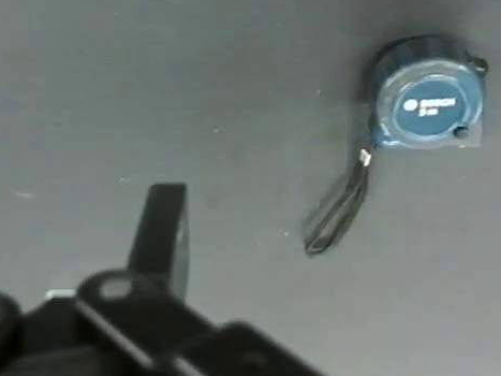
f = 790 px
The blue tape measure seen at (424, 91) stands 3.6 centimetres high.
